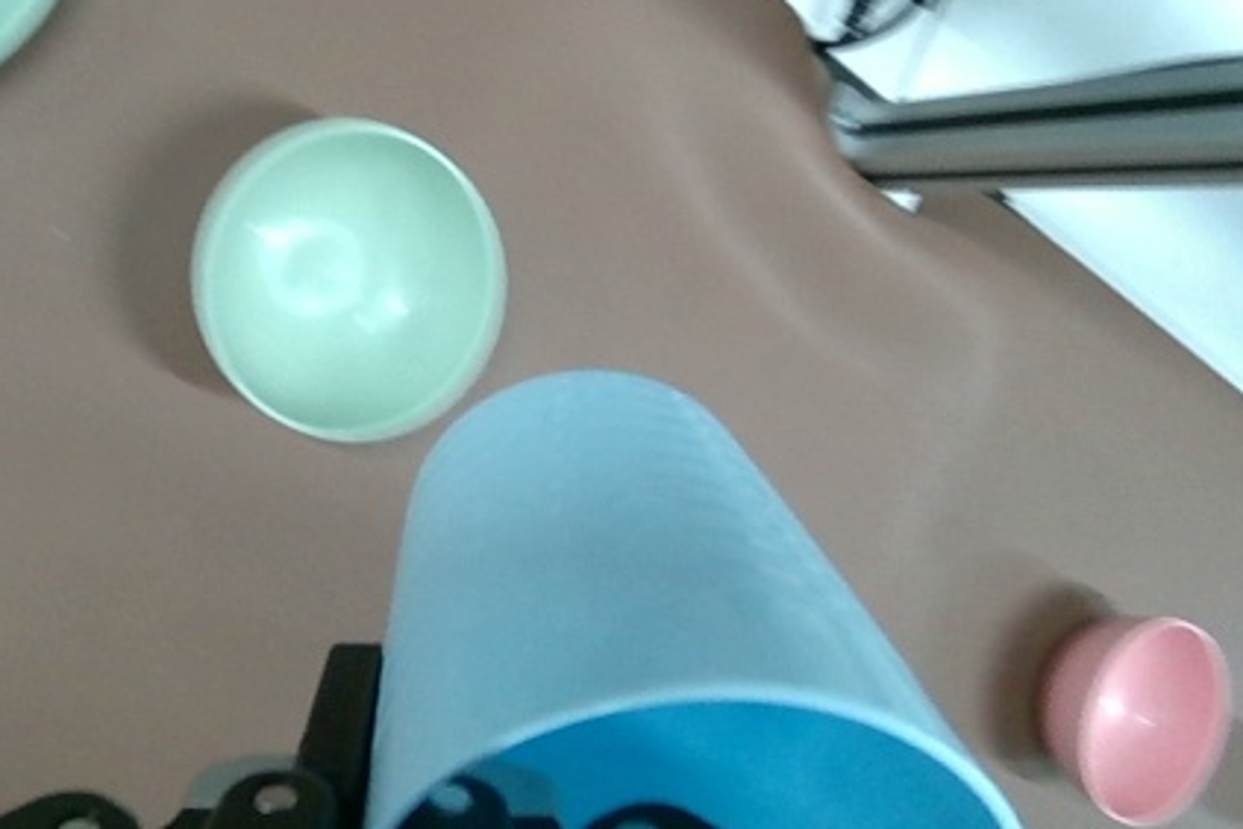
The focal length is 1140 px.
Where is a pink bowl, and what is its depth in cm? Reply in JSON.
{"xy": [1135, 695], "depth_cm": 74.8}
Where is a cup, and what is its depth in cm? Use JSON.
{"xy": [618, 621], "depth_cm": 11.3}
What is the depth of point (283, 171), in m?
0.49
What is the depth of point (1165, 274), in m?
0.75
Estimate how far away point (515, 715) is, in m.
0.11
